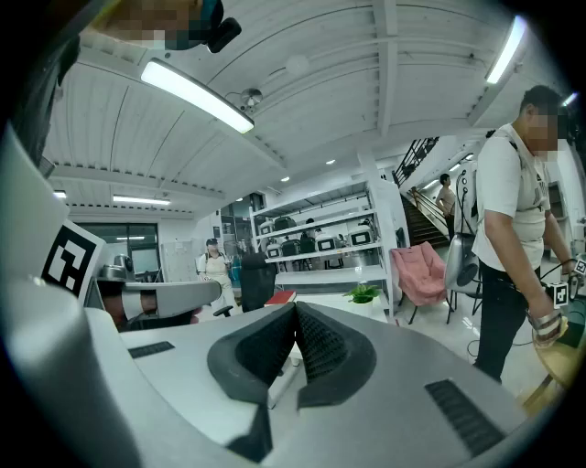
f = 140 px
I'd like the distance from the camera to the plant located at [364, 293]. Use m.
0.61
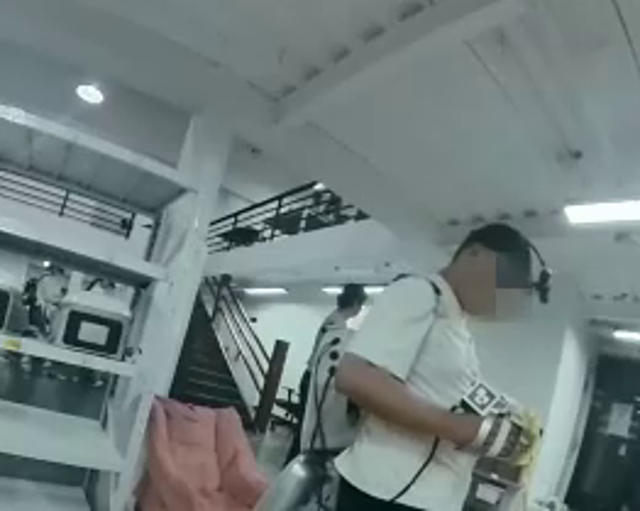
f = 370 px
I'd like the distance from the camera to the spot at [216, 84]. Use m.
2.38
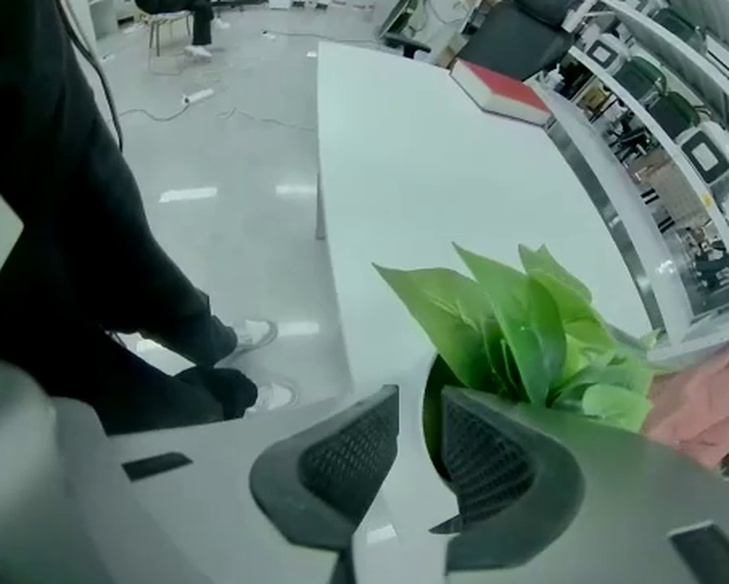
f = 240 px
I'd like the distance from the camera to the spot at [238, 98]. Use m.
1.36
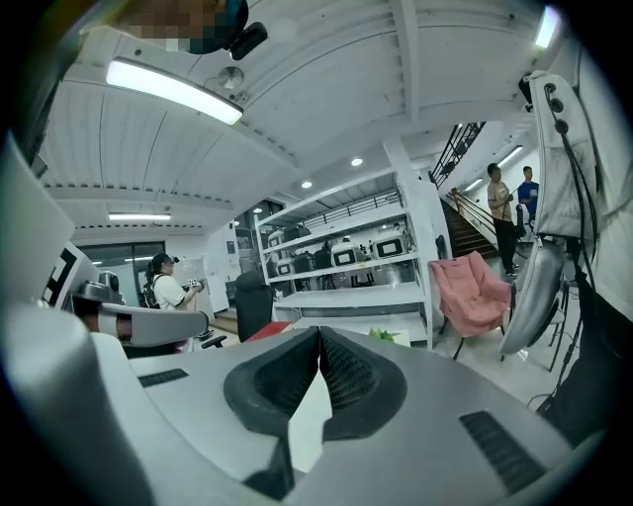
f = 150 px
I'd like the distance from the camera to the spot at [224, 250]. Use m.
4.56
